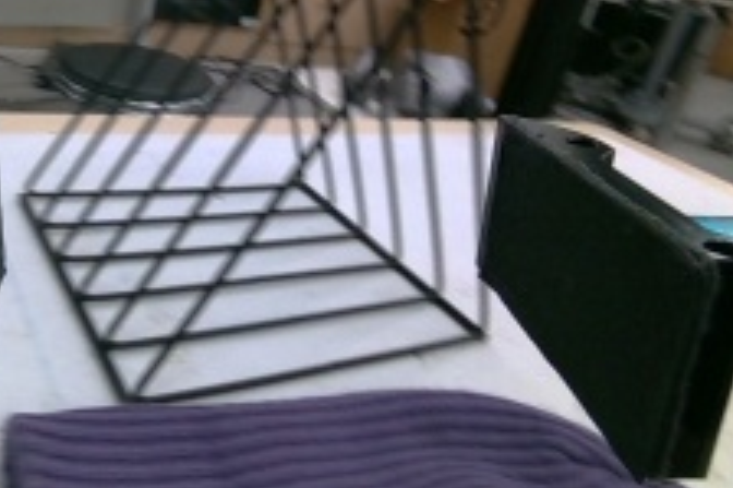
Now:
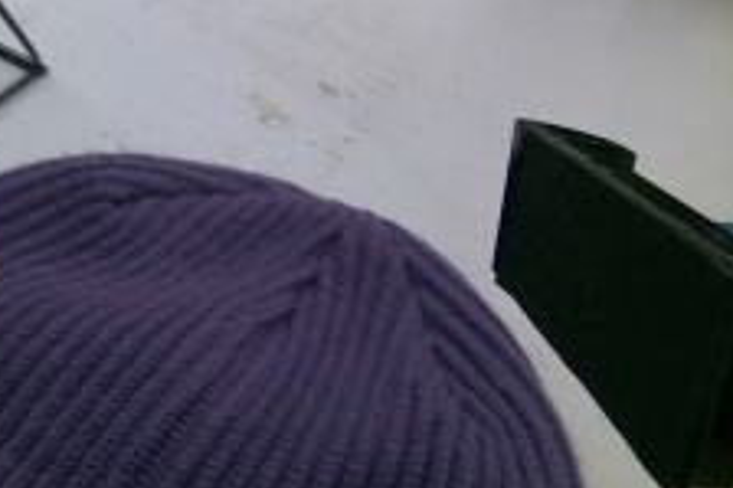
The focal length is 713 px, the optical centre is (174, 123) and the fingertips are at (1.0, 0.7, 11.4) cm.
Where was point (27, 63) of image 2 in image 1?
[472, 326]
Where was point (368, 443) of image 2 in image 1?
out of view
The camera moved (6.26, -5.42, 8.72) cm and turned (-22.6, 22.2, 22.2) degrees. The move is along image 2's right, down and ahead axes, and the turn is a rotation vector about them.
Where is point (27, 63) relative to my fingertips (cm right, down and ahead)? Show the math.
Same point in image 1: (472, 326)
Lens distortion: small
Corrected for the turn = (472, 326) rotated by (22.6, -22.2, -22.2) degrees = (178, -27)
Parallax in x = 178 - 27 = 151 px
Pixels from centre = 178 - 174 = 4 px
Depth = (focal length × move right - pixels from centre × move ahead) / parallax = (713 × 6.26 - 4 × 8.72) / 151 = (4463.38 - 34.88) / 151 = 4428.5 / 151 = 29.3 cm
Right of the camera = (x - centre x) × depth / focal length = (27 - 174) × 29.3 / 713 = -6.0 cm
Down from the camera = (y - centre y) × depth / focal length = (63 - 123) × 29.3 / 713 = -2.5 cm
Offset = (right, down, depth) - fingertips = (-6.0, -2.5, 29.3) - (1.0, 0.7, 11.4) = (-7.0, -3.2, 17.9) cm
If I closed now, would that point be between the fingertips? no
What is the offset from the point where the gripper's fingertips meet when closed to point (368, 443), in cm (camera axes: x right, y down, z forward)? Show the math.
Same point in image 1: out of view, so can't triangulate
Depth ≈ 15.3 cm
Right of the camera = (x - centre x) × depth / focal length = (368 - 174) × 15.3 / 713 = 4.2 cm
Down from the camera = (y - centre y) × depth / focal length = (443 - 123) × 15.3 / 713 = 6.9 cm
Offset = (right, down, depth) - fingertips = (4.2, 6.9, 15.3) - (1.0, 0.7, 11.4) = (3.2, 6.2, 3.9) cm
If I closed now, would that point be between the fingertips? no
